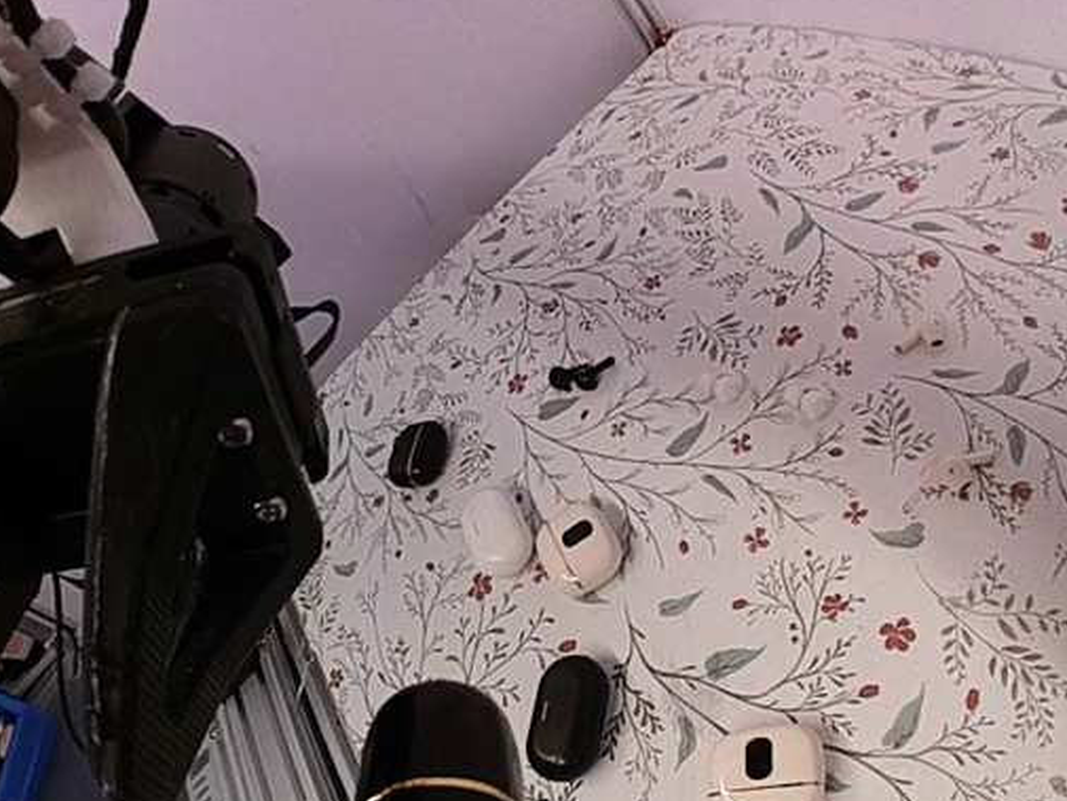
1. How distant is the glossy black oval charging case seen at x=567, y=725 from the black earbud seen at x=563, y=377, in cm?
24.7
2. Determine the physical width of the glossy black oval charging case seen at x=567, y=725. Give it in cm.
3.8
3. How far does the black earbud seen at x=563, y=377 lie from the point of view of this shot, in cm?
49.1
